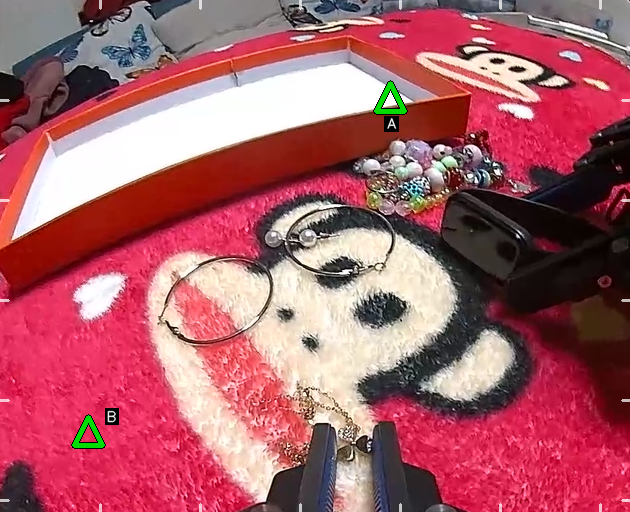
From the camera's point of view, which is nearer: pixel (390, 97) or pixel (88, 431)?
Pixel (88, 431).
